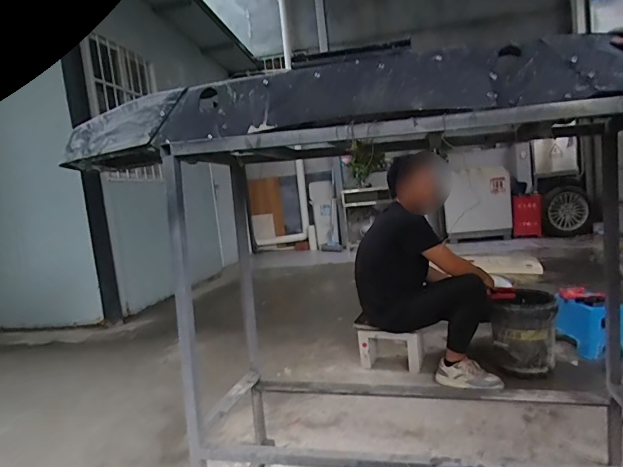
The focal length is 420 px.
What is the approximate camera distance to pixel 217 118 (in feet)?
3.69

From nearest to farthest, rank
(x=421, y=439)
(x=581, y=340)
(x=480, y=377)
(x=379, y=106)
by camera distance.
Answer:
1. (x=379, y=106)
2. (x=421, y=439)
3. (x=480, y=377)
4. (x=581, y=340)

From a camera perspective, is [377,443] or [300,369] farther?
[300,369]

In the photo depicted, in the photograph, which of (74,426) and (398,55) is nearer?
(398,55)

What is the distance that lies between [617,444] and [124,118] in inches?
66.86

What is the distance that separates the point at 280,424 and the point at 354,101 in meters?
1.21

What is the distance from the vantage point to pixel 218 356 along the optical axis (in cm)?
211.9

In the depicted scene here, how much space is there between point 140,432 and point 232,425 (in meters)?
0.39

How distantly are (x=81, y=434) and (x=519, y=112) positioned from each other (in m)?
1.87

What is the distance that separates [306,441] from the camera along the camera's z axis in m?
1.49

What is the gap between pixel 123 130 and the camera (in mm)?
1183

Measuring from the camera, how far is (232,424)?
5.397 feet

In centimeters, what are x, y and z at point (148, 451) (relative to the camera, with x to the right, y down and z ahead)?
(-58.3, 78.2, 155.1)

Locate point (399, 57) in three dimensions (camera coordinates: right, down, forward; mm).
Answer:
(218, -433, 1024)

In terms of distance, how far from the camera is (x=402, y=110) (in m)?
1.00

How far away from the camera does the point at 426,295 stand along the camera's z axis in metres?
1.85

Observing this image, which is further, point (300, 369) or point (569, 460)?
point (300, 369)

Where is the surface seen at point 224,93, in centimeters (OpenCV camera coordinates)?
(-22.8, -37.1, 112.8)

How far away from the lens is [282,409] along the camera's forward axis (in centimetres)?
171.6

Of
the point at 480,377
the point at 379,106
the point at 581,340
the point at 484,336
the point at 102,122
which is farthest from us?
the point at 484,336

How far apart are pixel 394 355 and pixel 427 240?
0.67 m

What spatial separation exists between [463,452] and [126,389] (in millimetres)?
1577

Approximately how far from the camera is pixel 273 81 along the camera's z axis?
3.577 ft
